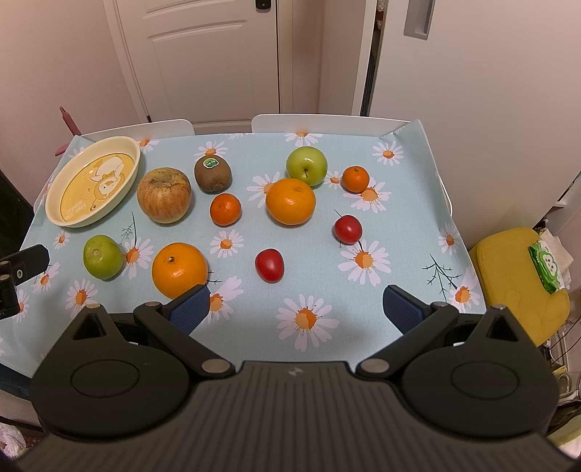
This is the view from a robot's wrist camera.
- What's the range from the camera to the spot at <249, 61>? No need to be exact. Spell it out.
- One hundred eleven centimetres.
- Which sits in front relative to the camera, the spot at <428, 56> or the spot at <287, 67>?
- The spot at <428, 56>.
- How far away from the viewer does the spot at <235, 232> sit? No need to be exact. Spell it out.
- Thirty-three centimetres.
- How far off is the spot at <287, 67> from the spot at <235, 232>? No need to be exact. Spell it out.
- One hundred eleven centimetres.
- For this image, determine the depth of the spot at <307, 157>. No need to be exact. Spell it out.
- Thirty-four centimetres.
